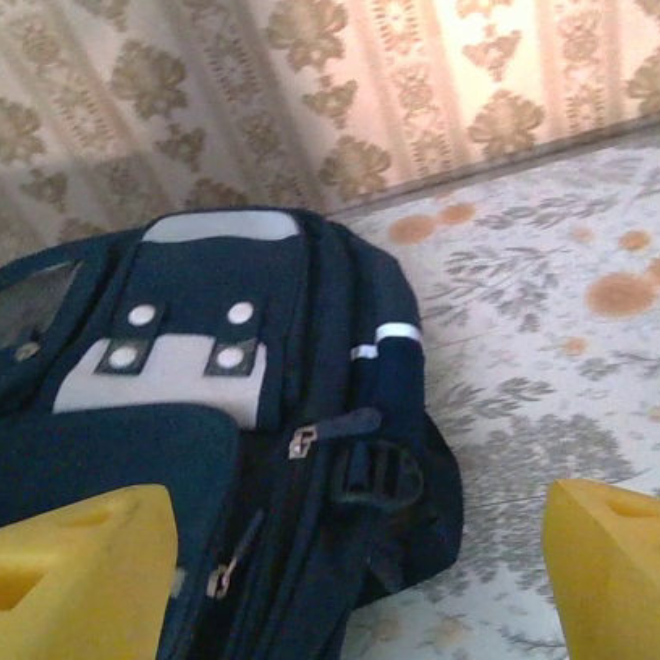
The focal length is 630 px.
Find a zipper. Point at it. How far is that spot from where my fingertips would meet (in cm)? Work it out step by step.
Where the fingertips would meet: pixel (358, 511), depth ~ 9.3 cm
Zipper: pixel (363, 421), depth ~ 27.6 cm
Forward = object depth - fingertip depth = 27.6 - 9.3 = 18.3 cm
Right of the fingertips ~ 0.4 cm
Down from the fingertips ~ 3.0 cm
Straight-line distance = sqrt(forward**2 + right**2 + down**2) = sqrt(18.3**2 + 0.4**2 + 3.0**2) = 18.5 cm
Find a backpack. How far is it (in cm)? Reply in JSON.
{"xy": [222, 356], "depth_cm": 31.3}
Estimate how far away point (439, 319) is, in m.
0.445
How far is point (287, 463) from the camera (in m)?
0.264
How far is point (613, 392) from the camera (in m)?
0.360
